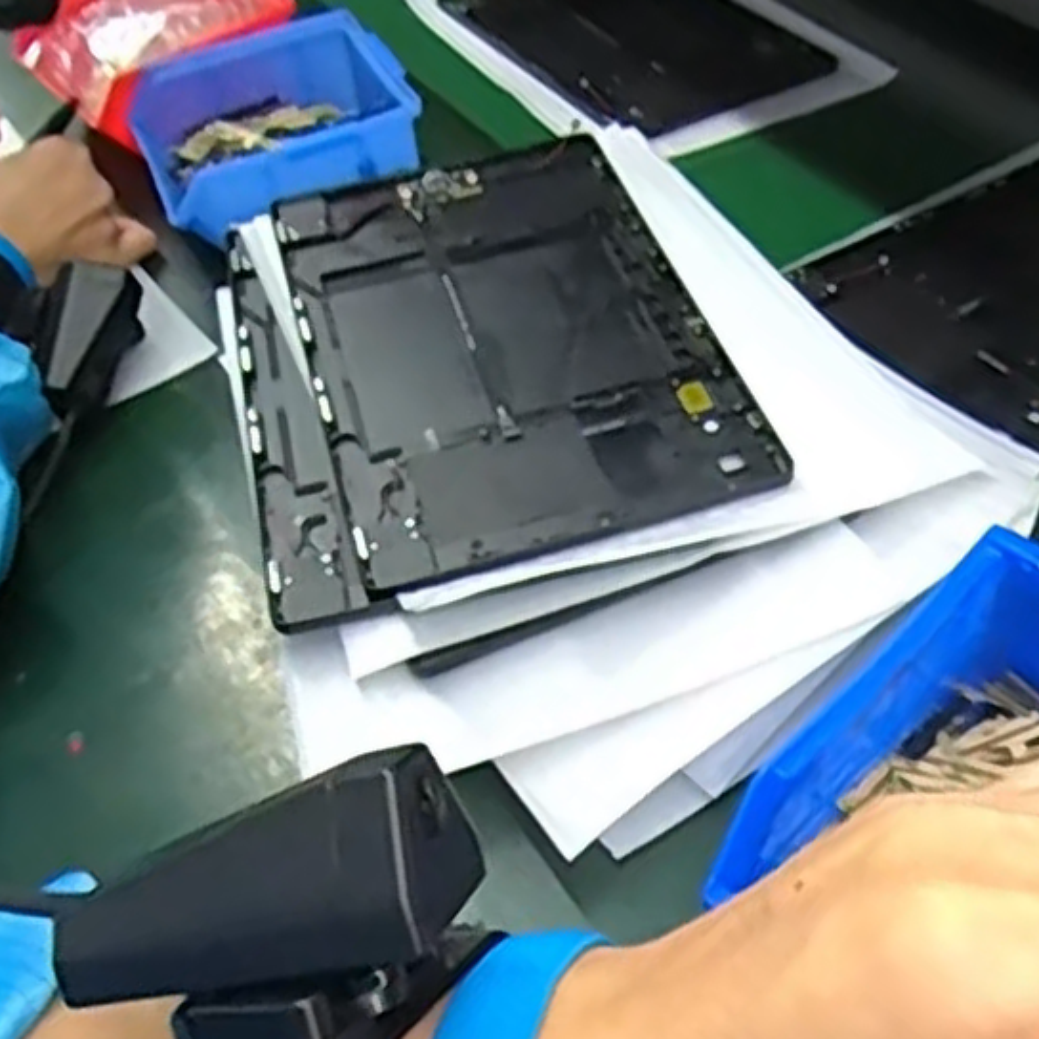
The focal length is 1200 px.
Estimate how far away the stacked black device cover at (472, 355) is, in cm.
48.6
